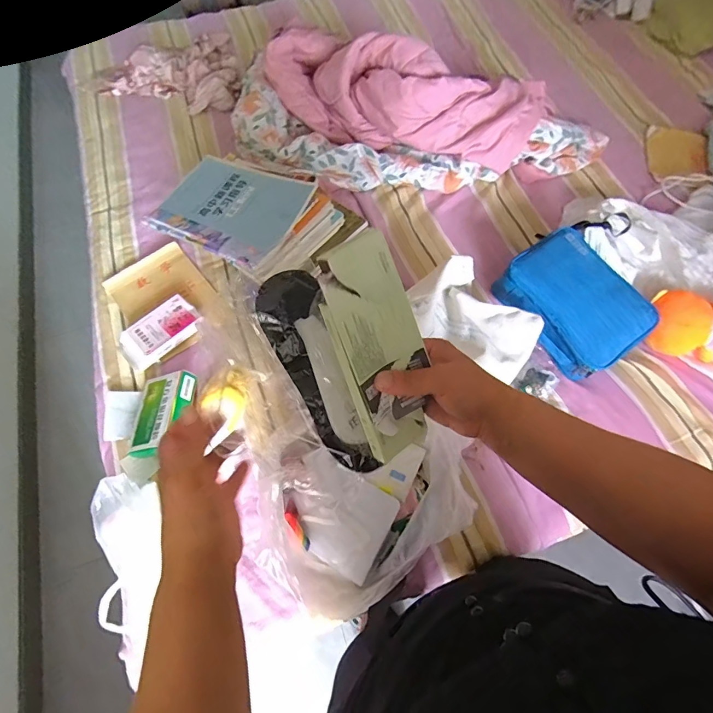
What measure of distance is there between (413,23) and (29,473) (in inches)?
76.11

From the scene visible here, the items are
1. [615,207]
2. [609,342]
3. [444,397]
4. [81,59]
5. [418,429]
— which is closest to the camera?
[444,397]

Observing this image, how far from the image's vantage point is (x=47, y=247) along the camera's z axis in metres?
1.768

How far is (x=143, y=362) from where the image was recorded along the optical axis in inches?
33.74

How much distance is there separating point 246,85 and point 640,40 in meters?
1.293

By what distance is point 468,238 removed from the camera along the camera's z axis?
97.7cm

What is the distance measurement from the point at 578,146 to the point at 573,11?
0.784 meters

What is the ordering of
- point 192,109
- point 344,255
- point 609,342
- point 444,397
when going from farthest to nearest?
point 192,109
point 609,342
point 444,397
point 344,255

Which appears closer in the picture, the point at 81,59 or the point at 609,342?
the point at 609,342

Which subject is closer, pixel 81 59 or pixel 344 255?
pixel 344 255

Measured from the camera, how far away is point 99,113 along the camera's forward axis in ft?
3.985

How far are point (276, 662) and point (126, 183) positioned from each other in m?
1.146

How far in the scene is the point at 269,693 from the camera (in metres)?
0.681

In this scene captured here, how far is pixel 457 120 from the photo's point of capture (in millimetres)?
987

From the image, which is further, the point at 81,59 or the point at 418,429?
the point at 81,59

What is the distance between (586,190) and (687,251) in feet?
0.931

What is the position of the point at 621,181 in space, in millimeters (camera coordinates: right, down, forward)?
(668, -442, 1045)

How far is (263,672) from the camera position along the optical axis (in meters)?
0.692

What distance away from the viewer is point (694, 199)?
101.9 centimetres

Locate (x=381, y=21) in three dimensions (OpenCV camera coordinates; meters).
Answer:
(0.088, -1.158, 1.429)

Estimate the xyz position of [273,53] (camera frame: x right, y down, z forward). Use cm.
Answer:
(-21.4, -78.0, 106.8)

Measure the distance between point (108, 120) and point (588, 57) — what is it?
1.499m

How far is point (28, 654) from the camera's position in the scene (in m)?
1.119
